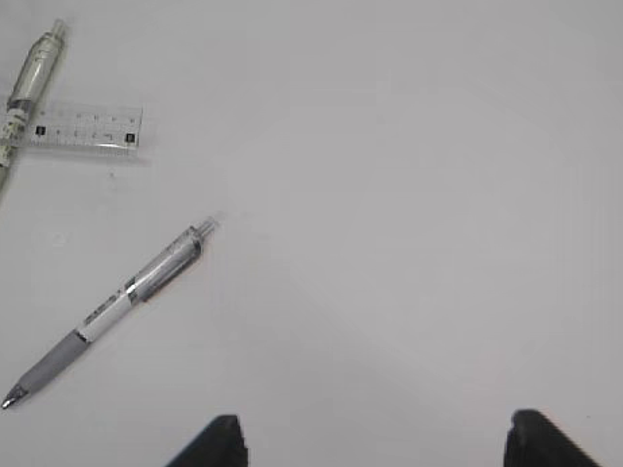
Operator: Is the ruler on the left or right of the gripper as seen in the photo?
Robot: left
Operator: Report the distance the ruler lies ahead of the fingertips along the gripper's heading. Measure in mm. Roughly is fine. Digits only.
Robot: 301
